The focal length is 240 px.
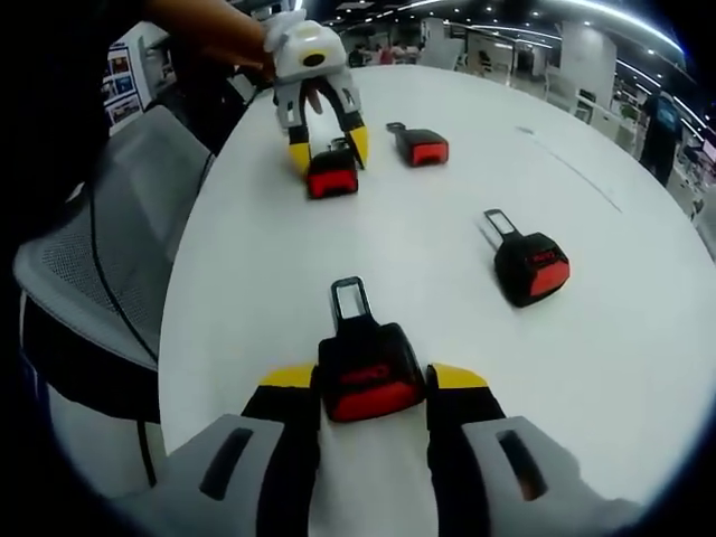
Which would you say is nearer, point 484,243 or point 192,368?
point 192,368

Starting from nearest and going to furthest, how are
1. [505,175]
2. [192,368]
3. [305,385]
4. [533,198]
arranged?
[305,385] < [192,368] < [533,198] < [505,175]

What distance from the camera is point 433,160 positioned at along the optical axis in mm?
251

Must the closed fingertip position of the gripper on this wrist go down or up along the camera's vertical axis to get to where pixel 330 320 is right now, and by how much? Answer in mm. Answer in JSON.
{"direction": "up", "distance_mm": 25}

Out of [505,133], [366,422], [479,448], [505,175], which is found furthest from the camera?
[505,133]

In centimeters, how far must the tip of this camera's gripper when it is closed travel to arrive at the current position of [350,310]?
4.5

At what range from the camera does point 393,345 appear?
114 millimetres

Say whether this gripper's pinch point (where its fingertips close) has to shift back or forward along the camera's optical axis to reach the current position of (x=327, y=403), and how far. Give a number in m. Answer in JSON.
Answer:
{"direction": "back", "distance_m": 0.027}

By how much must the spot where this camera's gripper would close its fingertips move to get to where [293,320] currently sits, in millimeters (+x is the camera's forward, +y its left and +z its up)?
(32, 54, 23)

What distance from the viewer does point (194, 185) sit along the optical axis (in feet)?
1.091

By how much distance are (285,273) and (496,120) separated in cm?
53.1

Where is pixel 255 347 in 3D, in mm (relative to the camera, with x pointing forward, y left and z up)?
(147, 77, -57)

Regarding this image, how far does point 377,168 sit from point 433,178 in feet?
0.228

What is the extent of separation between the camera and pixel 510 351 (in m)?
0.126

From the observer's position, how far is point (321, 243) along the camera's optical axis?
0.660 ft

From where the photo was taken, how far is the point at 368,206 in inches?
8.92

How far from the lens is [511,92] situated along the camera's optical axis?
0.636 meters

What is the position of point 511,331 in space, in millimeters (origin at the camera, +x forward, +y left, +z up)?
(134, -99, -45)

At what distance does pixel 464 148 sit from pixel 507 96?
626 mm

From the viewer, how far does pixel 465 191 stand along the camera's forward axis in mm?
230

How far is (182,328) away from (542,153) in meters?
0.553

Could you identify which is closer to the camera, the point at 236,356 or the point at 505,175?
the point at 236,356

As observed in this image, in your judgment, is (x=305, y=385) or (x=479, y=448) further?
(x=305, y=385)

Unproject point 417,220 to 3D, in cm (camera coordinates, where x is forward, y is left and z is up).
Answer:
(20.7, -4.7, 4.0)

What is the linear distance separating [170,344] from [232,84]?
47.10 inches

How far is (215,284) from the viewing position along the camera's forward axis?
18.5 centimetres

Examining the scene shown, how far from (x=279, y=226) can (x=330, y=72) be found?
0.590 ft
